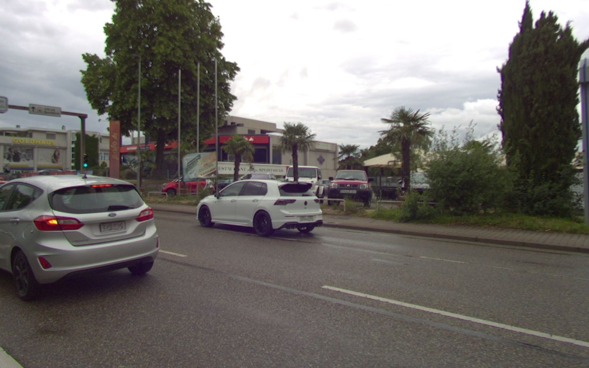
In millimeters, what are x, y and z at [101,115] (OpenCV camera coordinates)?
(-15228, -5200, 30116)

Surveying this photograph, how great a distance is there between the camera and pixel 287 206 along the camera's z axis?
9376mm

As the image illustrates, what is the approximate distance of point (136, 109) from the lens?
27535 millimetres

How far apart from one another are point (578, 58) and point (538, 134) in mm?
2698

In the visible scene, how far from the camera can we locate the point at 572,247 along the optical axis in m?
9.03

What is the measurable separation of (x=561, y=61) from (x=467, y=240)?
7497mm

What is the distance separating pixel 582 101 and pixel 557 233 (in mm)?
3909

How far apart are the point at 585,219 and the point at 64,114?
2653 centimetres

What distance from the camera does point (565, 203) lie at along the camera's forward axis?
488 inches

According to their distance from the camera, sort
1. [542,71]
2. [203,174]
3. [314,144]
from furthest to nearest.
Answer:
[203,174] > [314,144] > [542,71]

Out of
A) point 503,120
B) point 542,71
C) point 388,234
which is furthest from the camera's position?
point 503,120

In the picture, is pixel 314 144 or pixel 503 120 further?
pixel 314 144

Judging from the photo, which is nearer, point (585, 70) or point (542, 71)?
point (585, 70)

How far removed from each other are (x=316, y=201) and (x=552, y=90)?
9209 mm

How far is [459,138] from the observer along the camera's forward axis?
13.8 meters

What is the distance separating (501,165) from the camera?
12792 mm

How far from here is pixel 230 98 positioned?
31097mm

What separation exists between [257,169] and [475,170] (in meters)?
26.5

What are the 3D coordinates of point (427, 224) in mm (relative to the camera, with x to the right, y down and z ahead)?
(4095, 1223, 12591)

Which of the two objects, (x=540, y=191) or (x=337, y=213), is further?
(x=540, y=191)

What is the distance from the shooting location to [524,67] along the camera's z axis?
44.6 ft

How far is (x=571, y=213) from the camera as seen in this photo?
41.9 ft

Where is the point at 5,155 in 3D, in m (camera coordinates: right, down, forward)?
(-58.47, -5.65, 76.25)
